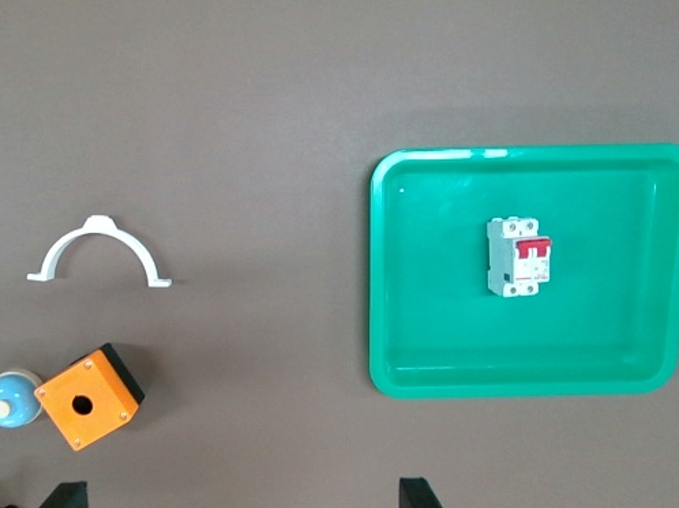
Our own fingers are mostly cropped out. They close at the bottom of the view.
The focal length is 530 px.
Give the fingertip-relative position of the circuit breaker @ column 518, row 251, gripper frame. [cm] Roughly is fine. Don't use digits.
=> right twenty-four centimetres, then up six centimetres, then forward thirty-five centimetres
